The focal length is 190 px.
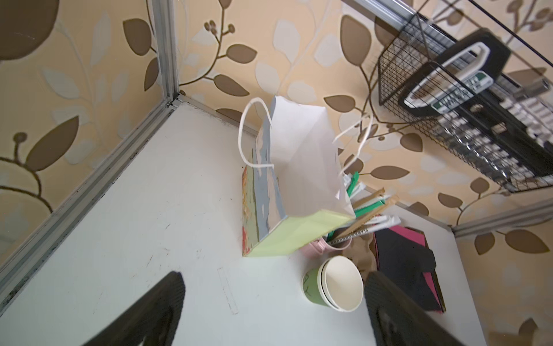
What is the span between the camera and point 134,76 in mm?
470

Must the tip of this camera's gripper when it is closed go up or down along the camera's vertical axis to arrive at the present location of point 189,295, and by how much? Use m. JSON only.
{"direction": "down", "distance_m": 0.176}

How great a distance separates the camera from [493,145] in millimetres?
343

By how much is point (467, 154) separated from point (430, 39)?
21.2 centimetres

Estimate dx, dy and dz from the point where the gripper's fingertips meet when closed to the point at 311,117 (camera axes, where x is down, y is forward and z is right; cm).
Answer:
(-15.4, 29.3, 7.2)

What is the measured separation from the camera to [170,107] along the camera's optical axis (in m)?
0.597

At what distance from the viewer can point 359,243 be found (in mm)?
510

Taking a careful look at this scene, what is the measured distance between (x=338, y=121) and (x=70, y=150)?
2.064 ft

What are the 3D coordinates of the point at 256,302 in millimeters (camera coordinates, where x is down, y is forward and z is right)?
(261, 416, -42)

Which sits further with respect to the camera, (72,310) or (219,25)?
(219,25)

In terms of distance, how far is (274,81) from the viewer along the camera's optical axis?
1.720 ft

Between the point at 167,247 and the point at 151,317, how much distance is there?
1.295 feet

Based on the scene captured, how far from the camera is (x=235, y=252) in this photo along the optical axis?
0.448 m

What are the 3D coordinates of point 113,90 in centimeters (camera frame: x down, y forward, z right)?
(-17.0, 42.4, -36.0)

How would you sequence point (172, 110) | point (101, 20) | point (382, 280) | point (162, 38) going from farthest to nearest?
point (172, 110), point (162, 38), point (101, 20), point (382, 280)

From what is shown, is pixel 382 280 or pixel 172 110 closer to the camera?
pixel 382 280

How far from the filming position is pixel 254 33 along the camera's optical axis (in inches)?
17.78

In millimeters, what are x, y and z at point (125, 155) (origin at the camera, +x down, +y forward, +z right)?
(-40, 480, -376)

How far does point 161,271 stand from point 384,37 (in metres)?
0.631

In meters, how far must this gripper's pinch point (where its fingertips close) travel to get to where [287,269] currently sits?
0.416

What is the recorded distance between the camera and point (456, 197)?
676 millimetres

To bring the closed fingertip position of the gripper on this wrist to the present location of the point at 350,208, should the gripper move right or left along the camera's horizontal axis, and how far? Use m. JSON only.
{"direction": "right", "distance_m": 0.109}

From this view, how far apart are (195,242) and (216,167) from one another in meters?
0.190

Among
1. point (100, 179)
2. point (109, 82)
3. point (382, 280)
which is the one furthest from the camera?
point (100, 179)

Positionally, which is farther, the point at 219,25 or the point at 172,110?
the point at 172,110

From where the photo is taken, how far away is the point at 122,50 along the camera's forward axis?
1.337ft

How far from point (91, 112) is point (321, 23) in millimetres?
505
